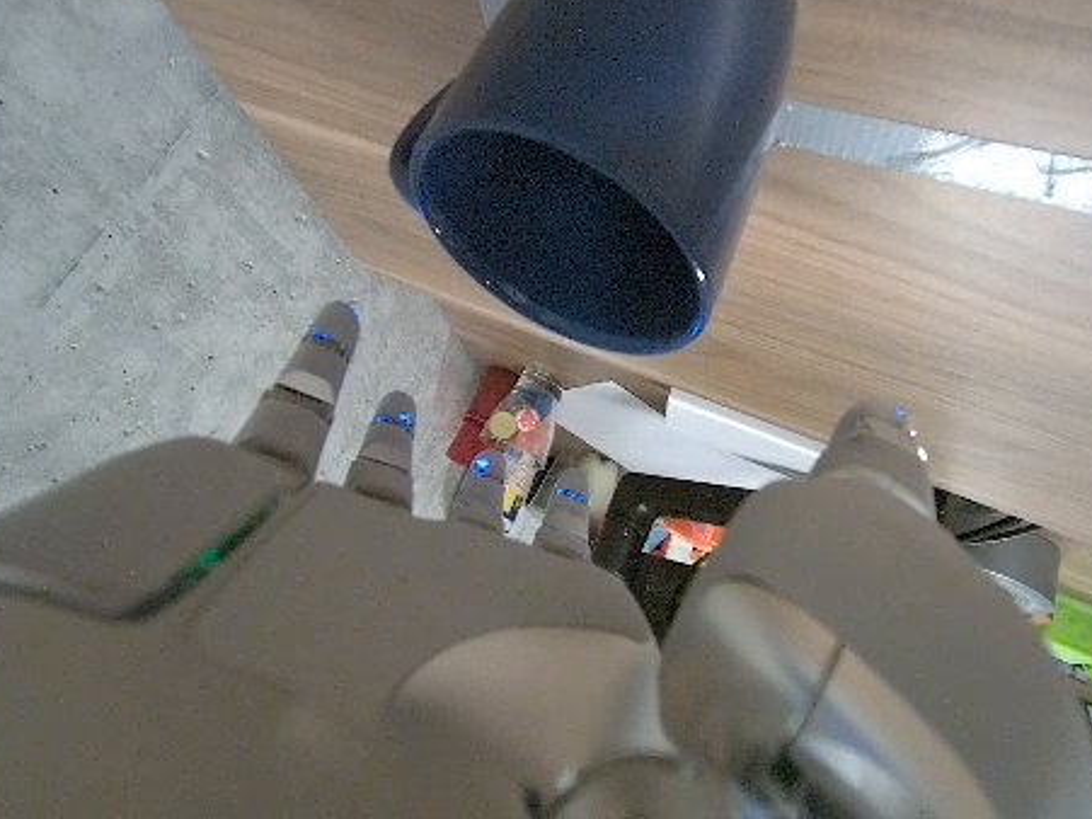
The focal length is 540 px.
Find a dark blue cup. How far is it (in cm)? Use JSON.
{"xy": [587, 151], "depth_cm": 10.2}
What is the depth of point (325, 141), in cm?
34.7
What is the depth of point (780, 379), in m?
0.355
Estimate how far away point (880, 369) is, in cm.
29.9
